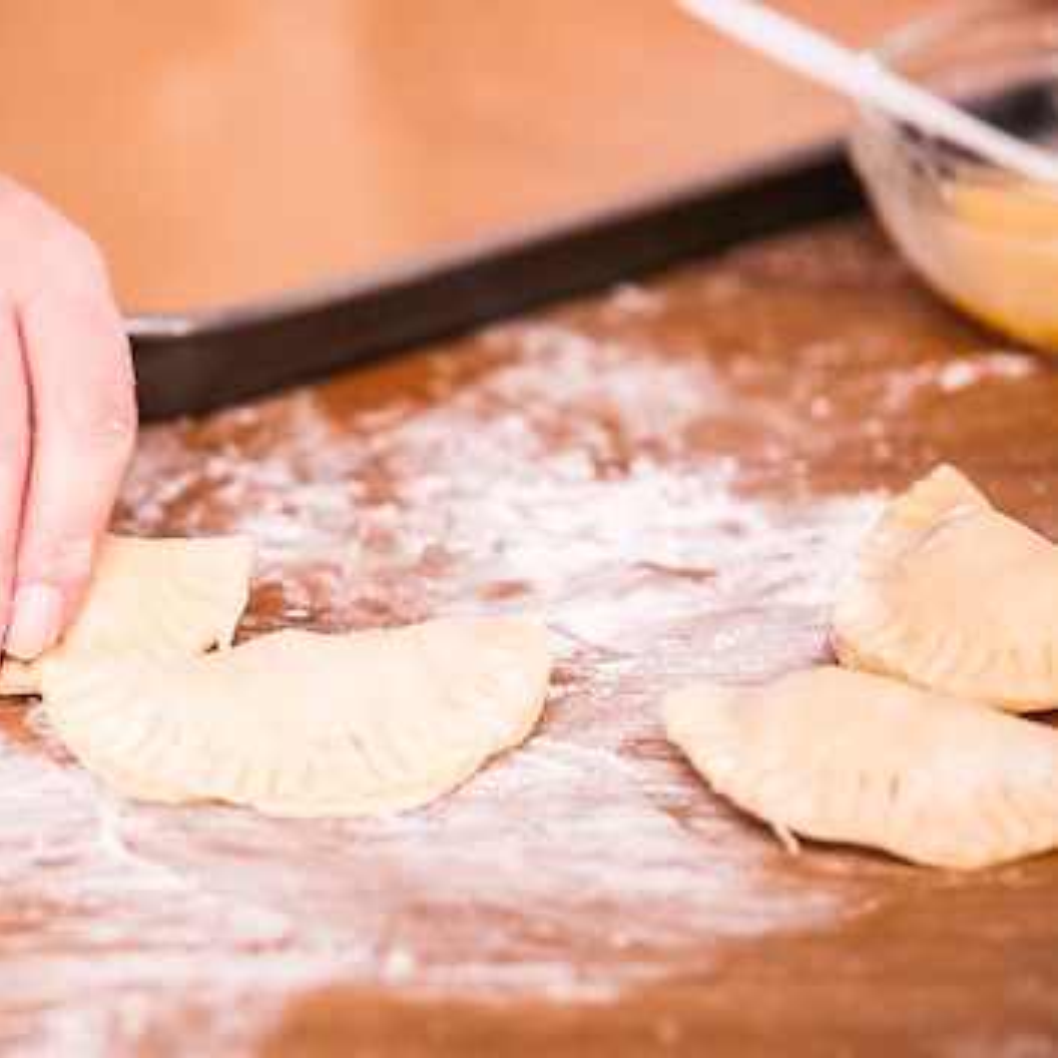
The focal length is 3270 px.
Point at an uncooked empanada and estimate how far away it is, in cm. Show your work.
Location: (308, 713)
Edges: (61, 737), (542, 695)
Size in the image = sqrt((542 - 61)**2 + (737 - 695)**2) = 483 px
Real size ~ 10.0 cm
Distance from the camera = focal length * real size / size in the image = 3270 * 10.0 / 483 = 67.7 cm
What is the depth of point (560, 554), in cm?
76.1
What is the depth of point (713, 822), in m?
0.655
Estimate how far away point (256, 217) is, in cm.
92.1
